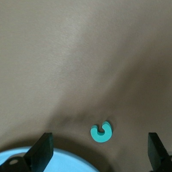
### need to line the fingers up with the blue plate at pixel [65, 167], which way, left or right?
left

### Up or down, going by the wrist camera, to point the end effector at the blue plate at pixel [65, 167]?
down

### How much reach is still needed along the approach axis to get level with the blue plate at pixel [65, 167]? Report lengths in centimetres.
about 3.0 centimetres

